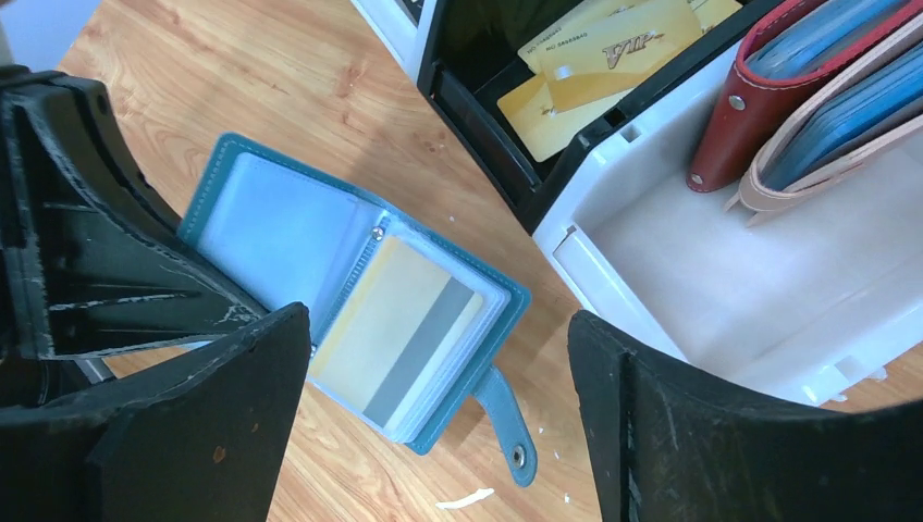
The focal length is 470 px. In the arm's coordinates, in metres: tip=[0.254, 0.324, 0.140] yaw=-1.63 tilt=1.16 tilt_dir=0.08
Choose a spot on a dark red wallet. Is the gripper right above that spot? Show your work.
Dark red wallet: pixel (758, 100)
Where the gripper would land: (493, 335)
Gap right in the image: about 0.108 m
Gap up in the image: about 0.074 m
Image right, in the arm's axes = (cos(yaw), sin(yaw)) = (cos(-1.63), sin(-1.63)) = (-0.059, -0.998)
Image up, in the arm's axes = (-sin(yaw), cos(yaw)) = (0.998, -0.059)
Move = gap right * image right + gap up * image up = 0.108 * (-0.059, -0.998) + 0.074 * (0.998, -0.059) = (0.067, -0.112) m
Target = tip + move = (0.254, 0.324) + (0.067, -0.112) = (0.321, 0.212) m
Length of the move = sqrt(0.067^2 + (-0.112)^2) = 0.131 m
Lined up (within 0.02 m)? 0.131 >= 0.02, so no
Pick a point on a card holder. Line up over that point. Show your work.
Card holder: pixel (418, 310)
Where the gripper would land: (493, 335)
Gap right in the image: about -0.032 m
Gap up in the image: about 0.012 m
Image right, in the arm's axes = (cos(yaw), sin(yaw)) = (cos(-1.63), sin(-1.63)) = (-0.059, -0.998)
Image up, in the arm's axes = (-sin(yaw), cos(yaw)) = (0.998, -0.059)
Move = gap right * image right + gap up * image up = -0.032 * (-0.059, -0.998) + 0.012 * (0.998, -0.059) = (0.014, 0.031) m
Target = tip + move = (0.254, 0.324) + (0.014, 0.031) = (0.268, 0.355) m
Length of the move = sqrt(0.014^2 + 0.031^2) = 0.034 m
Lined up already (within 0.02 m)? 0.034 >= 0.02, so no
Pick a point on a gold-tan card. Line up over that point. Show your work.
Gold-tan card: pixel (598, 60)
Where the gripper would land: (493, 335)
Gap right in the image: about 0.058 m
Gap up in the image: about 0.159 m
Image right, in the arm's axes = (cos(yaw), sin(yaw)) = (cos(-1.63), sin(-1.63)) = (-0.059, -0.998)
Image up, in the arm's axes = (-sin(yaw), cos(yaw)) = (0.998, -0.059)
Move = gap right * image right + gap up * image up = 0.058 * (-0.059, -0.998) + 0.159 * (0.998, -0.059) = (0.155, -0.067) m
Target = tip + move = (0.254, 0.324) + (0.155, -0.067) = (0.409, 0.257) m
Length of the move = sqrt(0.155^2 + (-0.067)^2) = 0.169 m
Lined up already (within 0.02 m)? 0.169 >= 0.02, so no
